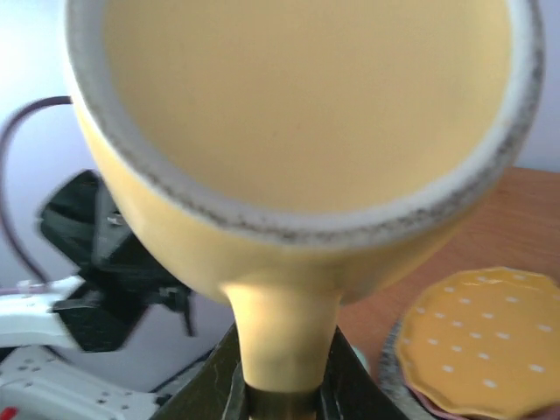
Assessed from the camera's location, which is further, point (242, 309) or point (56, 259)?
point (56, 259)

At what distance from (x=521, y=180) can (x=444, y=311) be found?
0.387 meters

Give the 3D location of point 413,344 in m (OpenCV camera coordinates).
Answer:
(0.170, 0.173, 0.432)

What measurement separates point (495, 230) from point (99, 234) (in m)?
0.625

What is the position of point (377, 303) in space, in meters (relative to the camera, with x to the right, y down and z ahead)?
(0.174, 0.169, 0.608)

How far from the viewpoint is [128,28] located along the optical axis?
5.6 centimetres

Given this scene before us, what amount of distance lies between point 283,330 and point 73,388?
1.639ft

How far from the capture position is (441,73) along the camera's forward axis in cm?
5.8

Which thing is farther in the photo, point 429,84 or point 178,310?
point 178,310

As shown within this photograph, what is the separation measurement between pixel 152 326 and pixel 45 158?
1.303 ft

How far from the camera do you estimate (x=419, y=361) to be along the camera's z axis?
40.9 centimetres

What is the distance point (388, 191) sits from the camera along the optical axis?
5.4 centimetres

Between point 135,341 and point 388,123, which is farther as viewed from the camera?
point 135,341

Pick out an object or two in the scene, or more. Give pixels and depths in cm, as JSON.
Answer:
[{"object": "handle", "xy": [284, 341], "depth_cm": 6.0}]

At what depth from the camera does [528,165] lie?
2.301 feet

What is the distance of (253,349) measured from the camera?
0.205 feet

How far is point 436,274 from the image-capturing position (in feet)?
1.928

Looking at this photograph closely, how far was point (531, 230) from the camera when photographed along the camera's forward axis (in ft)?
1.800
